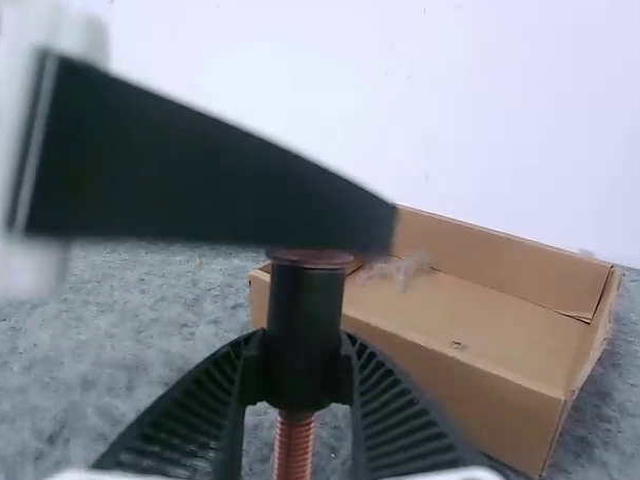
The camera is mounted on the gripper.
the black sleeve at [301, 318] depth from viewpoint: 0.113 m
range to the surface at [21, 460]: 0.188 m
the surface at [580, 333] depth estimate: 0.282 m
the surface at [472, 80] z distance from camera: 0.397 m
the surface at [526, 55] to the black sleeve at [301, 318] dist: 0.351 m
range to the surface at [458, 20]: 0.388 m
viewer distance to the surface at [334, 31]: 0.442 m
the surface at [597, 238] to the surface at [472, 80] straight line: 0.167 m
